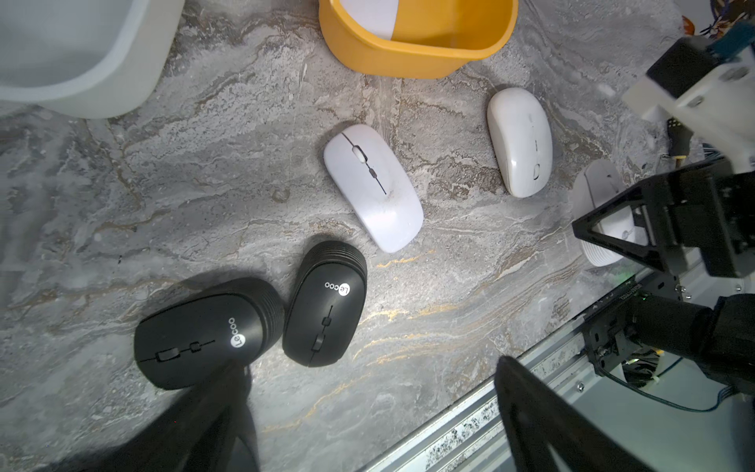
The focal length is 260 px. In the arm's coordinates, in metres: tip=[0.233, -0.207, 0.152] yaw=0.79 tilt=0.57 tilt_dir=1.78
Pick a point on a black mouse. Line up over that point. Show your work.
Black mouse: pixel (326, 307)
Going straight down, the gripper lands at: (323, 297)
Gap right in the picture ≈ 0.001 m
Gap up in the picture ≈ -0.007 m
Picture right, in the arm's axes = (cos(yaw), sin(yaw)) = (cos(0.79), sin(0.79)) = (0.704, 0.710)
Picture up, in the arm's axes = (-sin(yaw), cos(yaw)) = (-0.710, 0.704)
Move = gap right × picture right + gap up × picture up = 0.001 × (0.704, 0.710) + (-0.007) × (-0.710, 0.704) = (0.006, -0.004) m
Goal = tip + move = (0.233, -0.207) + (0.006, -0.004) = (0.239, -0.211) m
Distance to move = √(0.006² + (-0.004)²) = 0.007 m
Lined up before moving (within 0.02 m)? 0.007 < 0.02, so yes
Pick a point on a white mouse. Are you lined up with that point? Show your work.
White mouse: pixel (365, 169)
Going straight down, the gripper lands at: (323, 297)
Gap right in the picture ≈ 0.035 m
Gap up in the picture ≈ 0.095 m
Picture right, in the arm's axes = (cos(yaw), sin(yaw)) = (cos(0.79), sin(0.79)) = (0.704, 0.710)
Picture up, in the arm's axes = (-sin(yaw), cos(yaw)) = (-0.710, 0.704)
Move = gap right × picture right + gap up × picture up = 0.035 × (0.704, 0.710) + 0.095 × (-0.710, 0.704) = (-0.043, 0.092) m
Goal = tip + move = (0.233, -0.207) + (-0.043, 0.092) = (0.190, -0.115) m
Distance to move = √((-0.043)² + 0.092²) = 0.102 m
Lined up (within 0.02 m)? 0.102 ≥ 0.02, so no
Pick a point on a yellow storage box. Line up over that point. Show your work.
Yellow storage box: pixel (446, 33)
Going straight down, the gripper lands at: (323, 297)
Gap right in the picture ≈ 0.127 m
Gap up in the picture ≈ 0.234 m
Picture right, in the arm's axes = (cos(yaw), sin(yaw)) = (cos(0.79), sin(0.79)) = (0.704, 0.710)
Picture up, in the arm's axes = (-sin(yaw), cos(yaw)) = (-0.710, 0.704)
Move = gap right × picture right + gap up × picture up = 0.127 × (0.704, 0.710) + 0.234 × (-0.710, 0.704) = (-0.077, 0.255) m
Goal = tip + move = (0.233, -0.207) + (-0.077, 0.255) = (0.156, 0.048) m
Distance to move = √((-0.077)² + 0.255²) = 0.266 m
Lined up before moving (within 0.02 m)? 0.266 ≥ 0.02, so no
